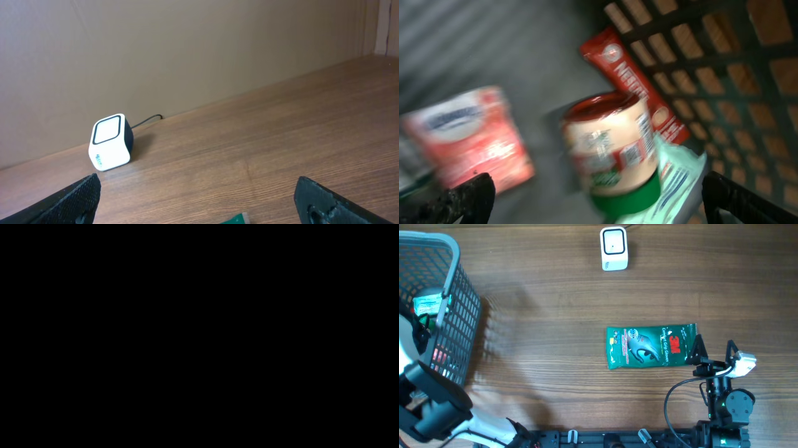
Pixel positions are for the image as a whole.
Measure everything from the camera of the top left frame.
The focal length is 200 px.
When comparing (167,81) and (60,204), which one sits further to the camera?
(167,81)

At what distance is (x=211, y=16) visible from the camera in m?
0.524

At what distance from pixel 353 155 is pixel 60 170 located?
2.208 feet

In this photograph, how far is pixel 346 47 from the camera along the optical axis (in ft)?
1.890

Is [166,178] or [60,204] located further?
[166,178]

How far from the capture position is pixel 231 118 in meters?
0.505

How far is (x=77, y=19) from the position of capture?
0.511m

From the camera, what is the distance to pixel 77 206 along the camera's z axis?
0.077 meters

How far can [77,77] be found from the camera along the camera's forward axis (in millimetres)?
575

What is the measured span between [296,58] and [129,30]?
0.472 metres

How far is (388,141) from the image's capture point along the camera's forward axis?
0.303 meters

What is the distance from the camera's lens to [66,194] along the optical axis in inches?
2.83

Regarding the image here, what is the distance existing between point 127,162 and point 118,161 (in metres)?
0.019

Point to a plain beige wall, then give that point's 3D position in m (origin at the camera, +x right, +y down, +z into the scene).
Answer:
(188,50), at (-0.027, -0.169, 0.558)

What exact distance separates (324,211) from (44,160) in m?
0.806

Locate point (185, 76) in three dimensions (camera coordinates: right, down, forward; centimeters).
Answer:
(-3.7, -10.2, 59.0)

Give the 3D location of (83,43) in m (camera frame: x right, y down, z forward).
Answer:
(-0.306, -0.181, 0.537)

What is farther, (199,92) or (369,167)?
(199,92)
